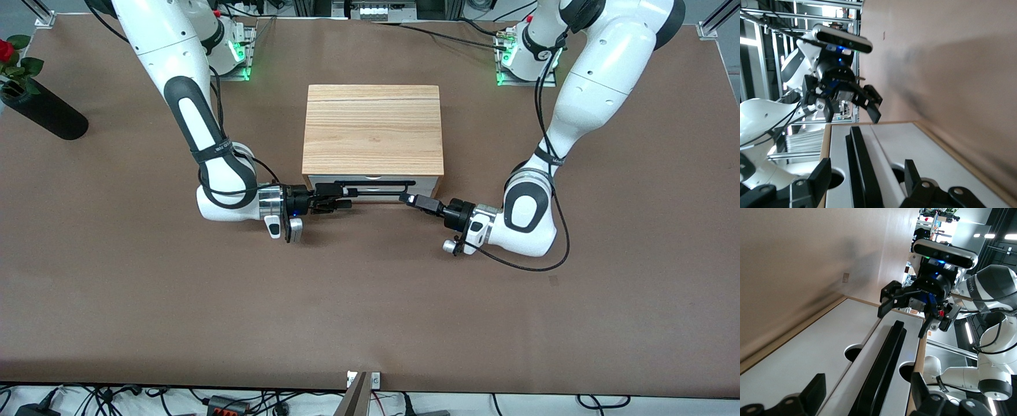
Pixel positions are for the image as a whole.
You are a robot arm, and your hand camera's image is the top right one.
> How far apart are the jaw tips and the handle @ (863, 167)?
0.6 centimetres
